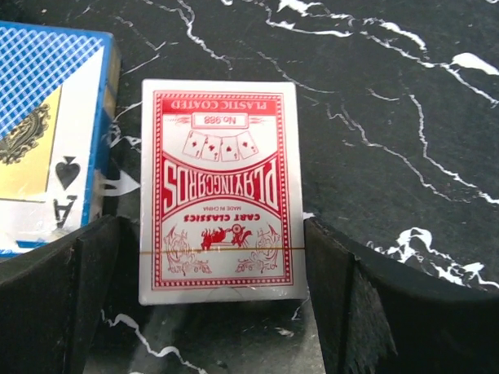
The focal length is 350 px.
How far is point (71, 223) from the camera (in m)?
0.131
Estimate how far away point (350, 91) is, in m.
0.175
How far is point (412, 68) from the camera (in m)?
0.180
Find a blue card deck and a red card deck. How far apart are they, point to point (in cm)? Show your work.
Blue card deck: pixel (10, 138), depth ≈ 13.3 cm
Red card deck: pixel (220, 191), depth ≈ 14.0 cm
Offset across the image ≈ 8.3 cm
Depth offset = 14.0 − 13.3 = 0.7 cm
Total distance = √(offset across the image² + depth offset²) = √(8.3² + 0.7²) = 8.3 cm
